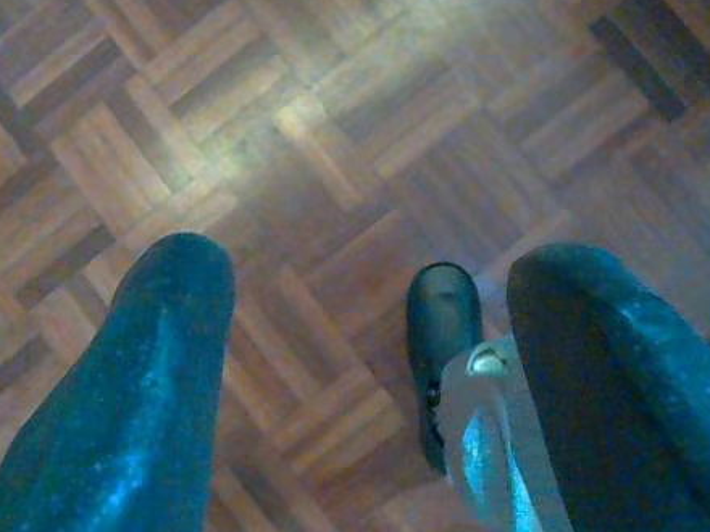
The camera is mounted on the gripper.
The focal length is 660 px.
> Quick one: point 609,65 or point 633,300, which is farther out from the camera?
point 609,65
> Quick one: point 246,229 or point 199,484, which is farther out from the camera?
point 246,229
> What depth would a depth sensor at the camera report for point 417,223 (cm)?
approximately 65.2 cm
> Quick one: depth of point 181,208 (cm)?
approximately 66.0 cm
> Is point 644,211 less than 30 cm from the camera? Yes or no?
no
> Next, the distance between point 609,65 and point 417,223. (in cm)
approximately 24.6 cm
